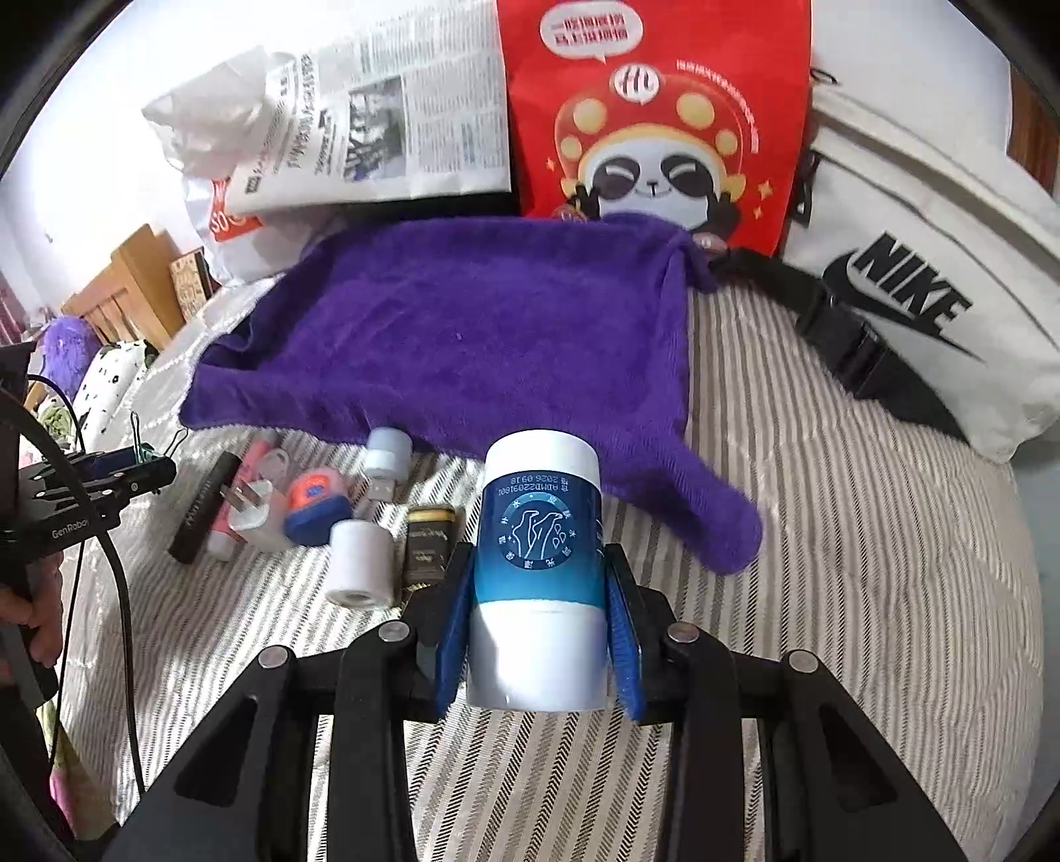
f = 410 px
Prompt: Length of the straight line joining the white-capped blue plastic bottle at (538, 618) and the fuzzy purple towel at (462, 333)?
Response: Around 210 mm.

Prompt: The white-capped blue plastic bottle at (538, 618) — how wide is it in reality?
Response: 32 mm wide.

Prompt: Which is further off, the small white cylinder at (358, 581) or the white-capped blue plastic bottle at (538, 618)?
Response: Farther: the small white cylinder

